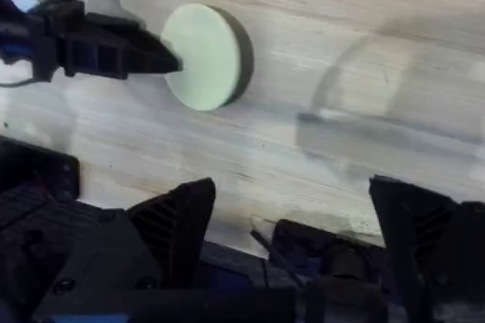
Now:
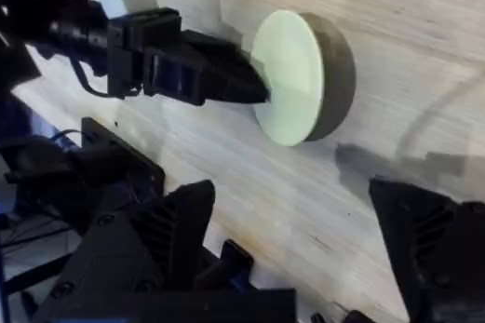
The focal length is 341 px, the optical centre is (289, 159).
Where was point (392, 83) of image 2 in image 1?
[277, 39]
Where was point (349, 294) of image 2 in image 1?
[273, 208]
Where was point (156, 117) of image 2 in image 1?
[59, 107]
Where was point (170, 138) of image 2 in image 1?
[80, 124]
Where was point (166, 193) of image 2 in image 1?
[83, 180]
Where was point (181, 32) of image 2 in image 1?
[86, 15]
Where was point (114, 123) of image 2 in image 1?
[3, 124]
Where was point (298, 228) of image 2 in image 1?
[225, 171]
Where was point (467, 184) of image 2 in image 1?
[338, 101]
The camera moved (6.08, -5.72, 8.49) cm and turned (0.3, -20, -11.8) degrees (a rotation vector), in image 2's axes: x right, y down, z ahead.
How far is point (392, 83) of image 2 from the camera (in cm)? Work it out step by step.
Same point in image 1: (277, 39)
Lens distortion: small
With the camera's turn undone = (277, 39) rotated by (-0.3, 20, 11.8) degrees = (426, 46)
Parallax in y = 46 - 83 = -37 px
Pixels from centre = 46 - 159 = -113 px
Depth = (focal length * move down - pixels from centre * move ahead) / parallax = (341 * (-5.72) - (-113) * 8.49) / (-37) = (-1950.52 - (-959.37)) / (-37) = -991.15 / (-37) = 26.8 cm
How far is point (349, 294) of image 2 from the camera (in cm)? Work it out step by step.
Same point in image 1: (273, 208)
Lens distortion: small
With the camera's turn undone = (273, 208) rotated by (-0.3, 20, 11.8) degrees = (384, 220)
Parallax in y = 220 - 294 = -74 px
Pixels from centre = 220 - 159 = 61 px
Depth = (focal length * move down - pixels from centre * move ahead) / parallax = (341 * (-5.72) - 61 * 8.49) / (-74) = (-1950.52 - 517.89) / (-74) = -2468.41 / (-74) = 33.4 cm
